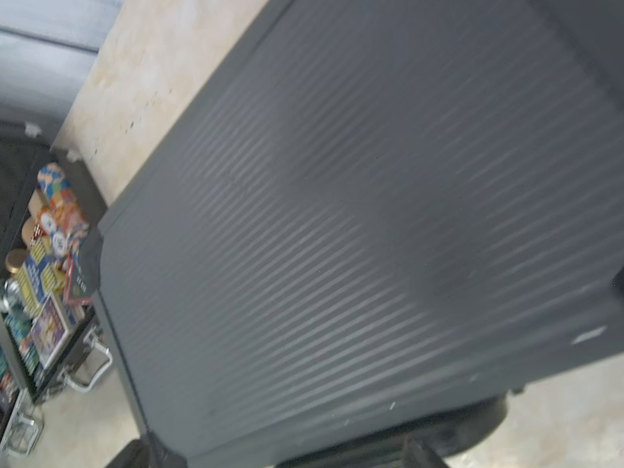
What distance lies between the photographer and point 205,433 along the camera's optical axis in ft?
0.648

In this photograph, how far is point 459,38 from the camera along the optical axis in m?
0.137

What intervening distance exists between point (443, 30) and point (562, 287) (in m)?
0.101

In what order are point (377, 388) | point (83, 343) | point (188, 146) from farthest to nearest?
1. point (83, 343)
2. point (188, 146)
3. point (377, 388)

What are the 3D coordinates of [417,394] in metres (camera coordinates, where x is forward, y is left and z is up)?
(0.145, -0.046, -0.066)

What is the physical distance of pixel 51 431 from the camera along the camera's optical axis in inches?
19.25

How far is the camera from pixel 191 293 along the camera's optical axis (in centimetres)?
20.3

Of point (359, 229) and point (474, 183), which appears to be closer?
point (474, 183)

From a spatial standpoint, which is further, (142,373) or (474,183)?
(142,373)

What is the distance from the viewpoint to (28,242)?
0.400 meters

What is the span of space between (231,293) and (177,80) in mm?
249

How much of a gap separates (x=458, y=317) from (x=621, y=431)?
13.4 centimetres

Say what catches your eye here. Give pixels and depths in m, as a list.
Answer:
- large black case (373, 204): 0.153 m

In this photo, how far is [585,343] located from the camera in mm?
120

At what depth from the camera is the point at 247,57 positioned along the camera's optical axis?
7.17 inches

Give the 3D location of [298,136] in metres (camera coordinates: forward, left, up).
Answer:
(0.169, 0.008, 0.046)

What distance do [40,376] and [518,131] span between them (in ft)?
1.905

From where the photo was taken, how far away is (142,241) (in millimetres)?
225
